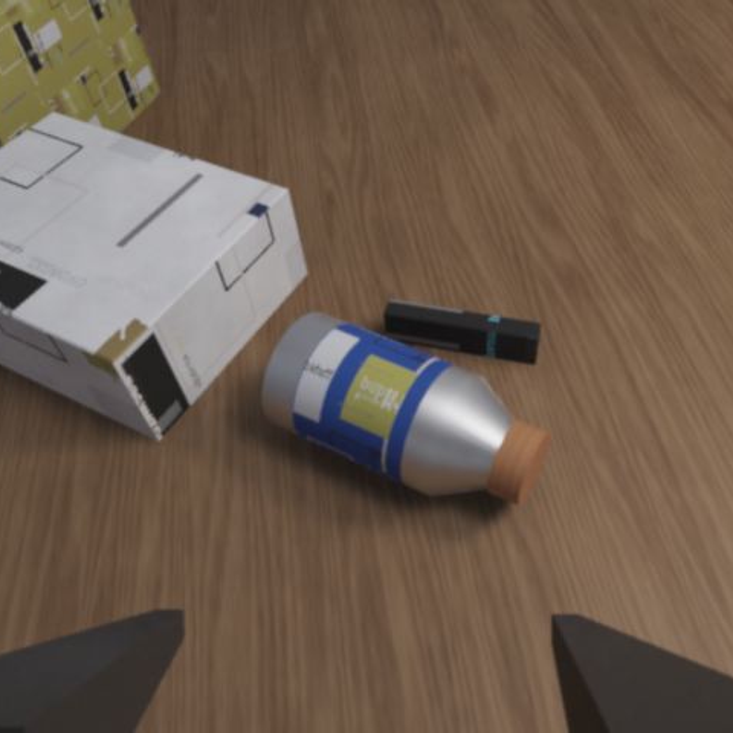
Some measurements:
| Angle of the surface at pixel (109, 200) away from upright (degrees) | 90 |
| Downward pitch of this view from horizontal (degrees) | 51 |
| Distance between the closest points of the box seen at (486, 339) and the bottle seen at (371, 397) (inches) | 0.9 |
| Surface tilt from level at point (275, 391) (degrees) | 59 |
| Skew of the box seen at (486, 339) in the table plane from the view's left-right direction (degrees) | 17 |
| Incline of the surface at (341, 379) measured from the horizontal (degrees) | 25 |
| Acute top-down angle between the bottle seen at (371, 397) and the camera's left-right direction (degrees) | 32 |
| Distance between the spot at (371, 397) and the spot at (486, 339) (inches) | 3.2 |
